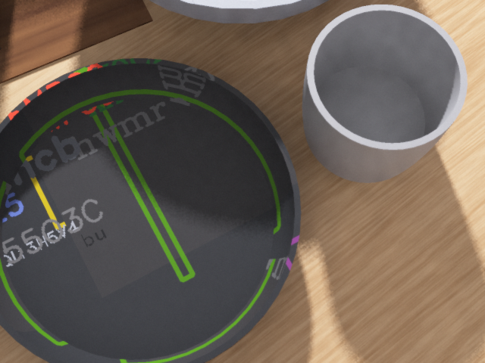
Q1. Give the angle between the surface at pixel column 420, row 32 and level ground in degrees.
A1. 89

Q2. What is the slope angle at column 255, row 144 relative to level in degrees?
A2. 60

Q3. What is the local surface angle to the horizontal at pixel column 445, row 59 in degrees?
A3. 89

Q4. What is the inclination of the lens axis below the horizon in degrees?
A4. 71

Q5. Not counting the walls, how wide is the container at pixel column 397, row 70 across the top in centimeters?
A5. 4.6

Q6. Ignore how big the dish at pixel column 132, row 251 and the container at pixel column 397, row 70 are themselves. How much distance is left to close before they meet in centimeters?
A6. 1.0

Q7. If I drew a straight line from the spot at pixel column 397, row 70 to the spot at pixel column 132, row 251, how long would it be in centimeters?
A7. 11.4

